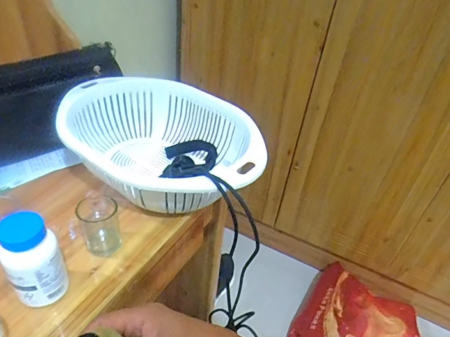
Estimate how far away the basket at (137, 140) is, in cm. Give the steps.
Endpoints: (63, 97), (253, 182)
Actual span ≈ 32.9 cm
Apparent span = sqrt((253 - 63)^2 + (182 - 97)^2) = 208 px
Focal length ≈ 370 px
Depth = focal length * actual span / apparent span = 370 * 32.9 / 208 = 58.5 cm
